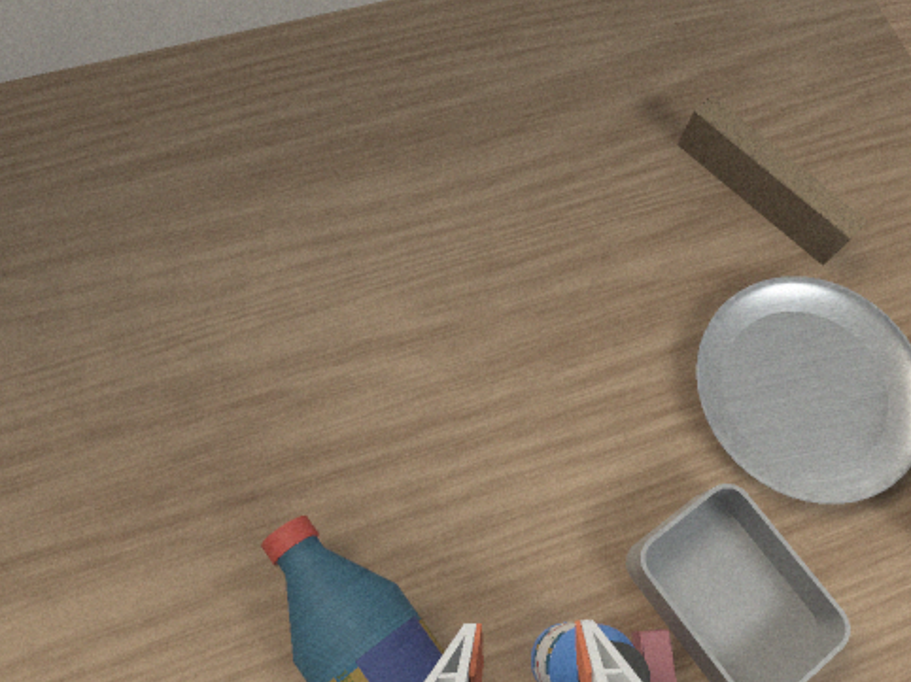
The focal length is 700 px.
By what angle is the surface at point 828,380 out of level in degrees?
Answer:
0
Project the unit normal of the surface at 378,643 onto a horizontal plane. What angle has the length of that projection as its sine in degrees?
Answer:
18
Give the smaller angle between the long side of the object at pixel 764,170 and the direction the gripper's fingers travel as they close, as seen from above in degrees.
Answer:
46
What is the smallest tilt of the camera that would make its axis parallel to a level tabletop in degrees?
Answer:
68
